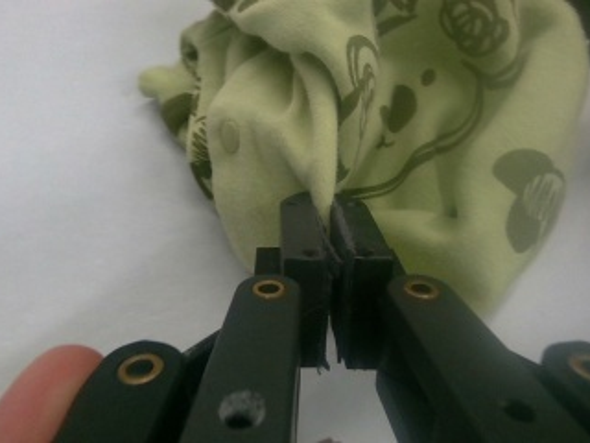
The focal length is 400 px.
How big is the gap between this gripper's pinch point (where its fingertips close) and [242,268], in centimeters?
3.2

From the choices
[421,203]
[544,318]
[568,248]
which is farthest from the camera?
[568,248]

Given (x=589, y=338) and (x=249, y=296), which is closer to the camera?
(x=249, y=296)

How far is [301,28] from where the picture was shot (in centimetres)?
10.1

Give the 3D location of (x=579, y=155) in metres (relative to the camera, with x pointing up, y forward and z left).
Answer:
(0.040, 0.247, -0.172)

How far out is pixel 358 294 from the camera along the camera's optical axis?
79 millimetres

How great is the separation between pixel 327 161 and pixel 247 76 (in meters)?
0.041

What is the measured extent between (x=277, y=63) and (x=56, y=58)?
12.1 cm

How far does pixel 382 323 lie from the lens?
7.7 centimetres

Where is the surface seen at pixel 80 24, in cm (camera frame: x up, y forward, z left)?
(9.8, 19.4, 10.7)

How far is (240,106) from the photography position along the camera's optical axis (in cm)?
11.3

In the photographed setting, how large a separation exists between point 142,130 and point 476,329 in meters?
0.148

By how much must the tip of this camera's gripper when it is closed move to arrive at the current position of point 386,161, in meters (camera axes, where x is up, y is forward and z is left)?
(0.027, 0.016, -0.024)

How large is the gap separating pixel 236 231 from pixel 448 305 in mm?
69

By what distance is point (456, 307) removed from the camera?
68 mm

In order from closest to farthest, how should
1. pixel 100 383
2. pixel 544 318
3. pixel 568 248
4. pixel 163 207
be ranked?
pixel 100 383, pixel 163 207, pixel 544 318, pixel 568 248

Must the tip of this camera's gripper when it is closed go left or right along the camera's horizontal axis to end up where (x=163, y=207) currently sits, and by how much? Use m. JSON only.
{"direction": "left", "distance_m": 0.053}

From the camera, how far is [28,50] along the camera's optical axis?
0.174 m

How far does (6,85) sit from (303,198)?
0.467 ft

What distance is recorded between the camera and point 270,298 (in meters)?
0.069

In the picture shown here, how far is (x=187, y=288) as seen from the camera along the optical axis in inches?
4.99

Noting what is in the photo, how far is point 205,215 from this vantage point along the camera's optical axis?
0.482 feet

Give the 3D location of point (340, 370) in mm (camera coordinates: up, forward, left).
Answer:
(-46, 124, -14)

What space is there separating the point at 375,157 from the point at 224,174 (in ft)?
0.161

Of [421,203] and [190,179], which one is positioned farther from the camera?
[190,179]

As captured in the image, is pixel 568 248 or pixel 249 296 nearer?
pixel 249 296

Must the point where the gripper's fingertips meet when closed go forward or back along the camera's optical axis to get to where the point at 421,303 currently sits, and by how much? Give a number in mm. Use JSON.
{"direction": "back", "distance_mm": 45}
